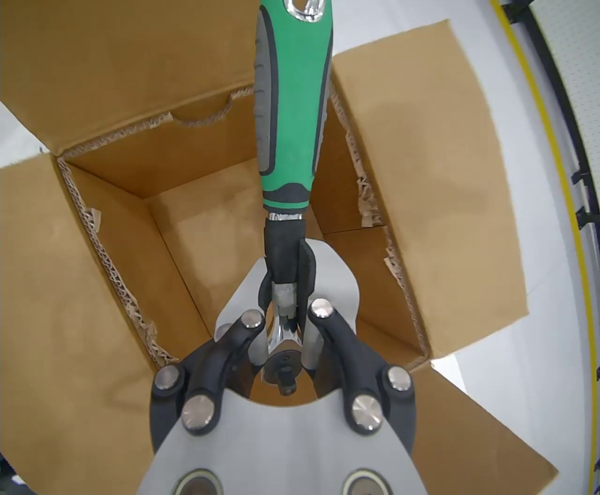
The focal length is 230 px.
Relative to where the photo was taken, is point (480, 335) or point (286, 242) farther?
point (480, 335)

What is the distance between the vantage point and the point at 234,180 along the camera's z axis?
0.330m

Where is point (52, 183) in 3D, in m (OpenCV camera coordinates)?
(-0.173, -0.046, 0.154)

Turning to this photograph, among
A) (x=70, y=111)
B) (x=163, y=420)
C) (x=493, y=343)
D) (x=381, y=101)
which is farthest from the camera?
(x=493, y=343)

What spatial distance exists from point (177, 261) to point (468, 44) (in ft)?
6.134

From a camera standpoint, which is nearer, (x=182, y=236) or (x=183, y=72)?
(x=183, y=72)

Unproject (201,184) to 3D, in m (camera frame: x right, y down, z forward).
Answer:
(-0.130, -0.086, 0.320)

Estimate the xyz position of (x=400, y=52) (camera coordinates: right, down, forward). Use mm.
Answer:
(96, -173, 189)

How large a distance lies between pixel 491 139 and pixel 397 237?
0.129 m

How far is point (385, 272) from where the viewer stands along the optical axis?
24.0 cm

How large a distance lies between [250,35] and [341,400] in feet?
0.701

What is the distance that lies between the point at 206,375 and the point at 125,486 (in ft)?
0.737

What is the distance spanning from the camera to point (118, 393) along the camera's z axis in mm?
169

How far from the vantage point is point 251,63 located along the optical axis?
168 millimetres

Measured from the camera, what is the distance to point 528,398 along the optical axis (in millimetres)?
1415

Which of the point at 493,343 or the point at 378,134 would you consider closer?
the point at 378,134

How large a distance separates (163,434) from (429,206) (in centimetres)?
23.5

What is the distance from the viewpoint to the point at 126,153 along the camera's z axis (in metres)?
0.193

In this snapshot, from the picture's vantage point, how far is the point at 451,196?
205 millimetres

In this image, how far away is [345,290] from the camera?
0.088 metres

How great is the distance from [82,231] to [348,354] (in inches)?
7.86

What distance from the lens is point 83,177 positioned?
0.178 metres

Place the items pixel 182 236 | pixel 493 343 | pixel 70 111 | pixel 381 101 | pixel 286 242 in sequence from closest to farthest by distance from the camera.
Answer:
pixel 286 242 < pixel 70 111 < pixel 381 101 < pixel 182 236 < pixel 493 343
